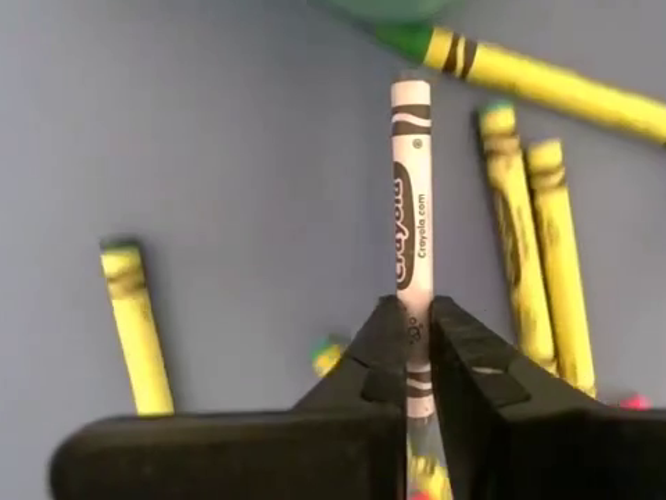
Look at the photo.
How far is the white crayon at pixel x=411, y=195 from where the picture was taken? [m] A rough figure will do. 0.10 m
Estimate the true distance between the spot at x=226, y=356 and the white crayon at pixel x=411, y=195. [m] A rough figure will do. 0.07 m
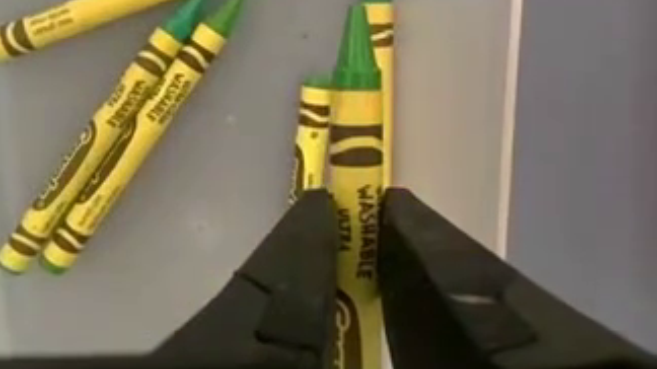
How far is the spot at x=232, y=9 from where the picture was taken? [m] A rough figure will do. 0.17 m
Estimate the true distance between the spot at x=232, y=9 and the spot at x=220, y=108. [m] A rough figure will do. 0.03 m
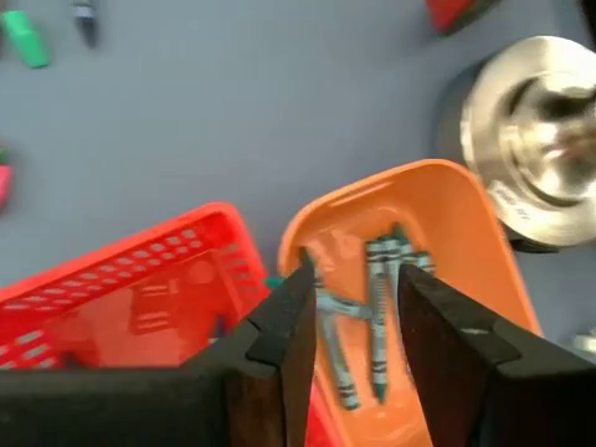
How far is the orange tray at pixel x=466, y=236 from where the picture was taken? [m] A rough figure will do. 0.20 m
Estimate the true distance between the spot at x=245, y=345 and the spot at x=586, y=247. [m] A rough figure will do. 0.29 m
